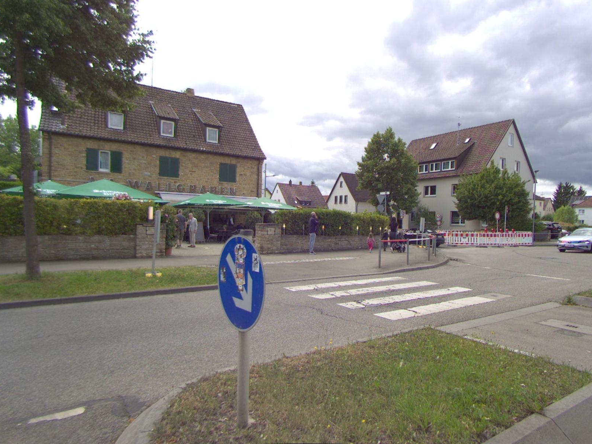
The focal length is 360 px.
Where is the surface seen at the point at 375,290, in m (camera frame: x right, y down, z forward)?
(1.78, 1.47, 8.07)

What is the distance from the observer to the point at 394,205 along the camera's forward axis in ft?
128

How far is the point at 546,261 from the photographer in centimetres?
1472

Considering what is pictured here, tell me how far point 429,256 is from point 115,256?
12.1m

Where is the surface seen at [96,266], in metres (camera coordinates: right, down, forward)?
(-5.67, 1.22, 10.51)

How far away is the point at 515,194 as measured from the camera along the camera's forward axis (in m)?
32.7

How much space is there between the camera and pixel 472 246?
23588 mm

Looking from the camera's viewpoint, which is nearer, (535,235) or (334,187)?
(535,235)

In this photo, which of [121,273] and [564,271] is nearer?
[121,273]

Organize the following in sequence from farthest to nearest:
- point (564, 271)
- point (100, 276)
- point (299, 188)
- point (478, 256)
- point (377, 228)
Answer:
point (299, 188) → point (377, 228) → point (478, 256) → point (564, 271) → point (100, 276)

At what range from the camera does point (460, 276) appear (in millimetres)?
10309

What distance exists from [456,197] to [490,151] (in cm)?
743

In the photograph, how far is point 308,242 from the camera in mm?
16536

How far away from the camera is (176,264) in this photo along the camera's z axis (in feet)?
37.0

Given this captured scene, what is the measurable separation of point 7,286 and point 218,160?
22.3 m

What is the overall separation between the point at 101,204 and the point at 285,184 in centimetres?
6536

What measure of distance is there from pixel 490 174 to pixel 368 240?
2232cm

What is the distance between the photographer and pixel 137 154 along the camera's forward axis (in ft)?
84.9

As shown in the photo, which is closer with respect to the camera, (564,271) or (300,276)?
(300,276)

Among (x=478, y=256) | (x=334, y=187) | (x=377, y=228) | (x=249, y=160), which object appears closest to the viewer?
(x=478, y=256)

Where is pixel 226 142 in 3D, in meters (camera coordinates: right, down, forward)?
(-5.65, -6.21, 29.84)

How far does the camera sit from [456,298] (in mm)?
7284

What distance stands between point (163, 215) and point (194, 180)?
14.3m
